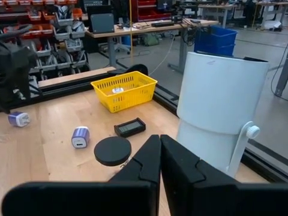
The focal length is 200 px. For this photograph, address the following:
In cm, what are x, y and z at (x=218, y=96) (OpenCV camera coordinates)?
(9.0, -1.3, 23.8)

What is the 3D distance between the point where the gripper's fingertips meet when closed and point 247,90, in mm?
174

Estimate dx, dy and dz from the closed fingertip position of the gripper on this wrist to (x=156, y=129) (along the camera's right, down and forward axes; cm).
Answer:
(2.1, 3.0, 33.0)

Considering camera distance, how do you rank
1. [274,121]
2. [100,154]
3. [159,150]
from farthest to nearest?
1. [274,121]
2. [100,154]
3. [159,150]

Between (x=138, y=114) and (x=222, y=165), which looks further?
(x=138, y=114)

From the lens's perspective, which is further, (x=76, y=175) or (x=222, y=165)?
(x=76, y=175)

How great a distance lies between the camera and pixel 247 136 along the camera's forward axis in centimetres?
24.4

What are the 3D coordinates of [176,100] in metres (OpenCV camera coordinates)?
(0.086, -0.020, 0.521)

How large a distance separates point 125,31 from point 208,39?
4.502 feet

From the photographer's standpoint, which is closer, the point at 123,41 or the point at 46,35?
the point at 46,35

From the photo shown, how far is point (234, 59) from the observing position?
0.731 ft

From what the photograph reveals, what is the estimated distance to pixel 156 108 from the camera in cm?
51.9

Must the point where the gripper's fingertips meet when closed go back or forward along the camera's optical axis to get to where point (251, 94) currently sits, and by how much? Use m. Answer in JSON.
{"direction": "forward", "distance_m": 0.129}

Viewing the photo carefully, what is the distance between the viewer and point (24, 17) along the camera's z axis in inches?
70.14

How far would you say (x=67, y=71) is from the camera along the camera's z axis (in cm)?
206.5

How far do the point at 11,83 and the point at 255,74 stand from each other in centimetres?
42.4

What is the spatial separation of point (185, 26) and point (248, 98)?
2.499m

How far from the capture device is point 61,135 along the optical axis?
0.429m

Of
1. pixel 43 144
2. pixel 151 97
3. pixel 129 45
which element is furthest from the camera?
pixel 129 45

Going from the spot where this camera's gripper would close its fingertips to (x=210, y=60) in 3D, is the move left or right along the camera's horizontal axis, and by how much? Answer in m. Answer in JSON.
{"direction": "right", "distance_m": 0.070}

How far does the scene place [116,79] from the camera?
1.908ft

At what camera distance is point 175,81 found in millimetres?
2589

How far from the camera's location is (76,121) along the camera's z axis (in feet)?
1.554

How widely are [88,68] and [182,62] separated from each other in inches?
57.40

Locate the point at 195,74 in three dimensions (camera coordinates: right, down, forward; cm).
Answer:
(6.6, -4.3, 24.9)

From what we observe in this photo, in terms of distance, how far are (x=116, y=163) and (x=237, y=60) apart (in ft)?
0.597

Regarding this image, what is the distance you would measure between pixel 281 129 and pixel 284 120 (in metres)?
0.175
